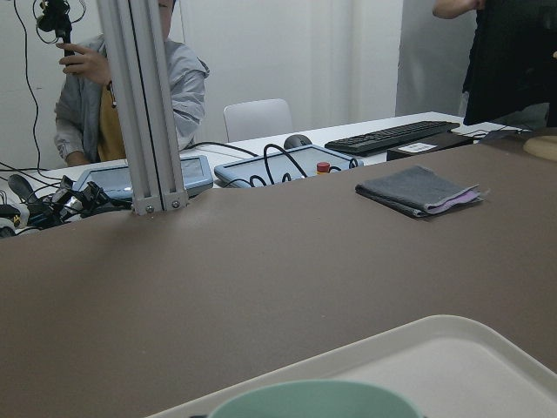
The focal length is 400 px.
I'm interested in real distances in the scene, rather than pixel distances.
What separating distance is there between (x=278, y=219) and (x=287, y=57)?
230.6 centimetres

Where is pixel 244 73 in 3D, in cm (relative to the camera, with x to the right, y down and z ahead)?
(-21.2, -86.0, 252.7)

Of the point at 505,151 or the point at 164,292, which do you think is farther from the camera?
the point at 505,151

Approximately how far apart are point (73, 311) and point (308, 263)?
0.214 metres

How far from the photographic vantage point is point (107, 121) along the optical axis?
132.8 cm

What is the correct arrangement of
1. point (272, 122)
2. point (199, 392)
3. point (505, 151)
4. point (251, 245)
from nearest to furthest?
point (199, 392)
point (251, 245)
point (505, 151)
point (272, 122)

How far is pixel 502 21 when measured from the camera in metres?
0.760

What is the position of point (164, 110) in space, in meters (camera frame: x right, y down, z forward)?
(-0.138, -0.122, 0.487)

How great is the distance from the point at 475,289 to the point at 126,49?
432 millimetres

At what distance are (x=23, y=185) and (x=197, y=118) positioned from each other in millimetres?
561

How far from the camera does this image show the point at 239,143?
1.292 metres

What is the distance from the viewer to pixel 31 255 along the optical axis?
0.438m

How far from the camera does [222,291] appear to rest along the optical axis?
362mm

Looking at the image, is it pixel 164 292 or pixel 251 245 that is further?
pixel 251 245

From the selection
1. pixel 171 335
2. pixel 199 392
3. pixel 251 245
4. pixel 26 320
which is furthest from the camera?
pixel 251 245

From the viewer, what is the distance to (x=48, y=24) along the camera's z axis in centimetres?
103.5

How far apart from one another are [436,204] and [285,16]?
2.324m

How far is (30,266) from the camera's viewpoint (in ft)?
1.372

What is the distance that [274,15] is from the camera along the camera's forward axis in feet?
8.085

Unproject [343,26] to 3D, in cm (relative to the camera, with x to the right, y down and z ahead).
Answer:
(38.3, -110.0, 241.0)

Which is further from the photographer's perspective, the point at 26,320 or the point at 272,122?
the point at 272,122

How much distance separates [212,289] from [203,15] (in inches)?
91.64

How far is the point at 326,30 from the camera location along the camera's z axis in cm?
248.4
